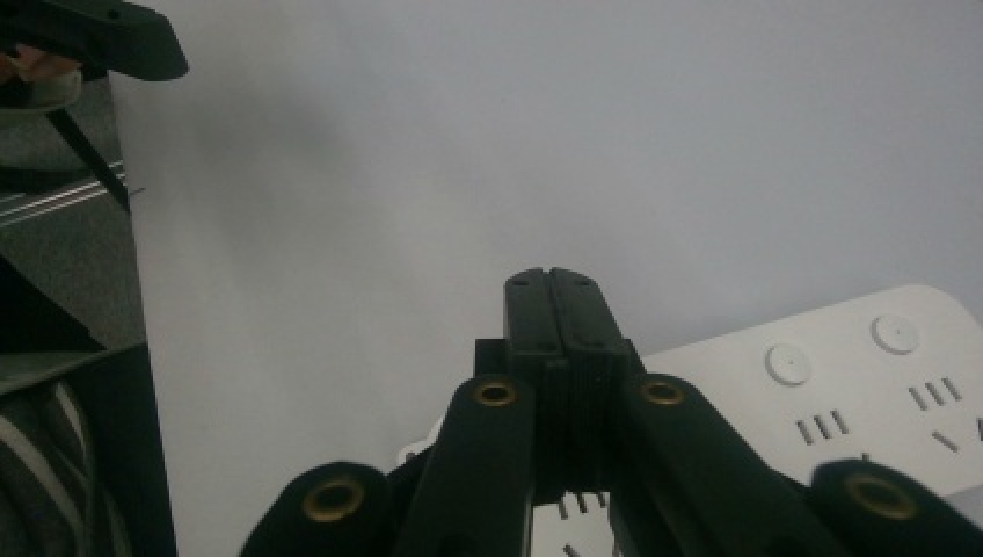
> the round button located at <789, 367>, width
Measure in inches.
0.6 in
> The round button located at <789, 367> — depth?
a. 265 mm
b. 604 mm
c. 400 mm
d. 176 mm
d.
